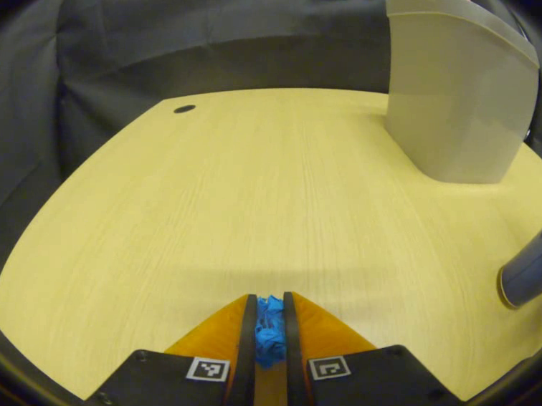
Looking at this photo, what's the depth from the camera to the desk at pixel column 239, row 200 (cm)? Around 24.5 cm.
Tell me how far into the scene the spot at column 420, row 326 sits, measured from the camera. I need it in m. Roughly 0.126 m.
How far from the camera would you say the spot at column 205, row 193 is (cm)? Maybe 25.6 cm.
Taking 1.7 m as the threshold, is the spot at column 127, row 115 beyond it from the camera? nope
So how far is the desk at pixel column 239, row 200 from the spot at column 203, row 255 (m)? Looks like 0.081 m.
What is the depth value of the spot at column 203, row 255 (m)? 0.193 m, roughly.
